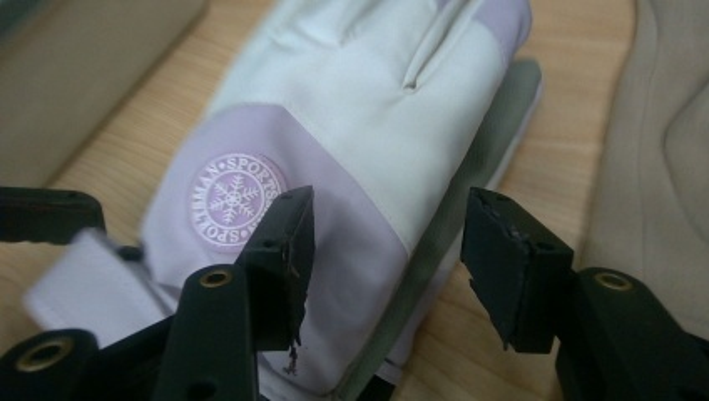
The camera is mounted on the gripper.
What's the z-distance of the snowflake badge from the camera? 0.098 m.
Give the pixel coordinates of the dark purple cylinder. I don't see any dark purple cylinder in this image.
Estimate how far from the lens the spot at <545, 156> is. 0.156 m.
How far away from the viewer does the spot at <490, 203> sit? 0.088 m.
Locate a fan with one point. I can't answer that: there isn't a fan in the photo.
